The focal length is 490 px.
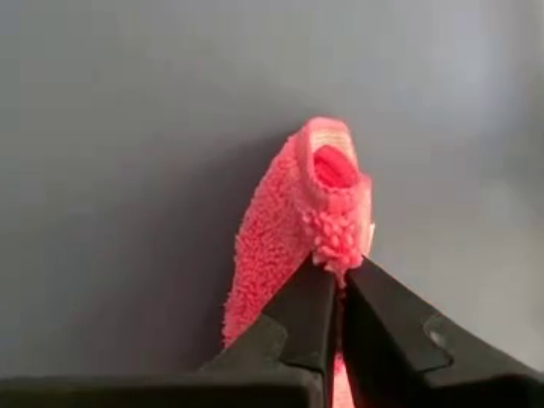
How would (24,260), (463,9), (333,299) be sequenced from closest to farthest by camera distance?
(333,299) → (24,260) → (463,9)

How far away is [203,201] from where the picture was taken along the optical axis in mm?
163

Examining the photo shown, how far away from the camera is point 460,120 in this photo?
31.4 centimetres

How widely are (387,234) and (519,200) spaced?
0.701ft

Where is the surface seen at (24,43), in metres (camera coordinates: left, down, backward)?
(0.062, -0.041, -0.124)

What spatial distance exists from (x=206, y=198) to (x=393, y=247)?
12.5 cm

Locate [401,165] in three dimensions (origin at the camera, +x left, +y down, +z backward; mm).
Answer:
(-69, -21, -258)

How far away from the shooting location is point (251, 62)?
7.05 inches

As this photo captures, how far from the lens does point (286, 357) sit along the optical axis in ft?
0.204

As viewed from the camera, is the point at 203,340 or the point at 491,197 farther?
the point at 491,197

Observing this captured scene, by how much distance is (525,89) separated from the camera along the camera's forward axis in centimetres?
40.6

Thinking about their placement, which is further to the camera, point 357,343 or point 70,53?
point 70,53

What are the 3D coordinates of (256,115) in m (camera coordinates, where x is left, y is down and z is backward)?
(0.006, -0.033, -0.180)

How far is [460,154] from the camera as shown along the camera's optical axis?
12.37 inches

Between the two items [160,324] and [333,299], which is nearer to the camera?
[333,299]

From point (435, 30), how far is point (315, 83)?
0.128 m

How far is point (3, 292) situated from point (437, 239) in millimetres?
236

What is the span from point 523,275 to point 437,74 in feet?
0.701

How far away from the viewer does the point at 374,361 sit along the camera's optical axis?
0.246ft

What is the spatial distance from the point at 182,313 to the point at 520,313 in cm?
34.7

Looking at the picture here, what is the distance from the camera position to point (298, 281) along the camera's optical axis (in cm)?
8.8

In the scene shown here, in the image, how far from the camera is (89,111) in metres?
0.136

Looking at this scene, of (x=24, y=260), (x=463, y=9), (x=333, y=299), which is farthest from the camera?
(x=463, y=9)
